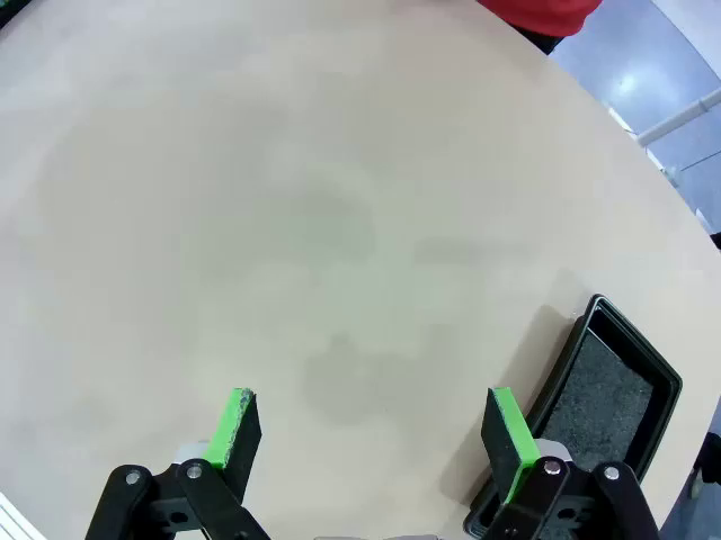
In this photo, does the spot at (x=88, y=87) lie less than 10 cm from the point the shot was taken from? no
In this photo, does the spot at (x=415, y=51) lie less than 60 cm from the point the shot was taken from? yes
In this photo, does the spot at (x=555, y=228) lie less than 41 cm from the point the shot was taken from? yes
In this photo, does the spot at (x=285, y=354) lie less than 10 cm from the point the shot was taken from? no
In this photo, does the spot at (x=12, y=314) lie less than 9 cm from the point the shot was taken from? no
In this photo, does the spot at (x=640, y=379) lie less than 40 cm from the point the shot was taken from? yes
